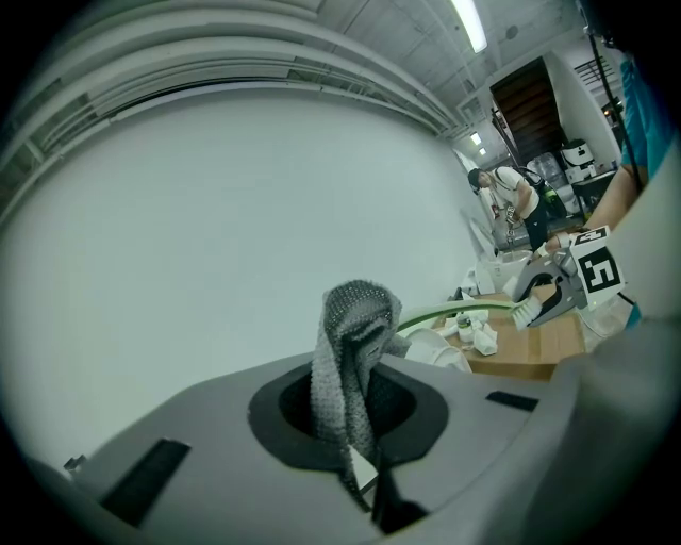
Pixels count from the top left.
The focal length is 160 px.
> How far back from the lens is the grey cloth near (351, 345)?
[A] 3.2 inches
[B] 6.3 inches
A
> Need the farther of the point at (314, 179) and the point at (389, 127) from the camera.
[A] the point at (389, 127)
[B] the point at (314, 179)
A
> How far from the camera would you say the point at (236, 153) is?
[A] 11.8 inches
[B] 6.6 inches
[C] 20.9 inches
C
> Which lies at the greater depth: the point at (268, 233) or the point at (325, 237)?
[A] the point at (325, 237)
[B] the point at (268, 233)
A
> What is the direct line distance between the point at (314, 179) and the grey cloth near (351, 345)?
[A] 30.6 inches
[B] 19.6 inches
A
